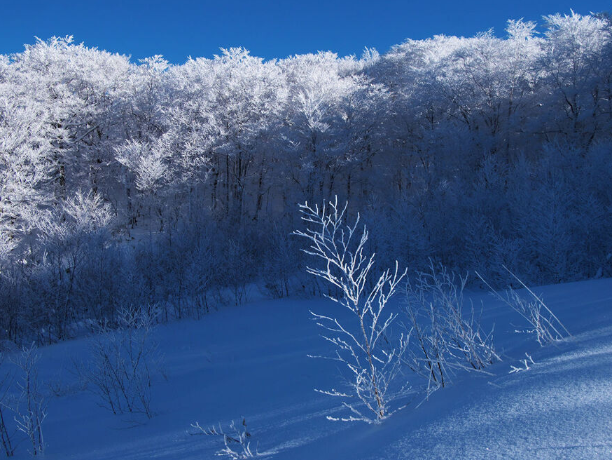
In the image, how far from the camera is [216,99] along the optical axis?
96.1ft

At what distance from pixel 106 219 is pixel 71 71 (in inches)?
714

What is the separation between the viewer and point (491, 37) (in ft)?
90.5

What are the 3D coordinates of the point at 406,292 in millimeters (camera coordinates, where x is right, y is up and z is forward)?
(1252, -773, 5138)

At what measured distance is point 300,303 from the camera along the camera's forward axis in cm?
1432

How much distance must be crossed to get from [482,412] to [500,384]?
554mm

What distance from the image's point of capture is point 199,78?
99.2 feet

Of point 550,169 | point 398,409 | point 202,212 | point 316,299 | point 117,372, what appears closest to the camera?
point 398,409

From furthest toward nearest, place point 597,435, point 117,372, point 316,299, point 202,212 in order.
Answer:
1. point 202,212
2. point 316,299
3. point 117,372
4. point 597,435

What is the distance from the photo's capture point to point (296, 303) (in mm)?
14395

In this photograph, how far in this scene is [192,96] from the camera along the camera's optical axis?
29.7 m

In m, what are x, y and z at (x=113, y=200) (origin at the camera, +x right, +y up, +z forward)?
(-13.43, 2.02, 29.11)

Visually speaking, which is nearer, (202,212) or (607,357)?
(607,357)

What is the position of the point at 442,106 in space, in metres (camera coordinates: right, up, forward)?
(9.30, 8.39, 28.12)

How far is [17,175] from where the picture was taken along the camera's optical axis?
2198 centimetres

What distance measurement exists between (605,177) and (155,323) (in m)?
18.0

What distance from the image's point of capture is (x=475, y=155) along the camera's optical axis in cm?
2471

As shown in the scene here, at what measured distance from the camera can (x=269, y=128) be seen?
89.8 ft

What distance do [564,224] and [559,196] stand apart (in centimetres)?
133

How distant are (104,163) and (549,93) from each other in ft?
96.4

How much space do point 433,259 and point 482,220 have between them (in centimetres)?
249

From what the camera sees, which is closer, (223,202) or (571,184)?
(571,184)

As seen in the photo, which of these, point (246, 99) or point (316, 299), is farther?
point (246, 99)
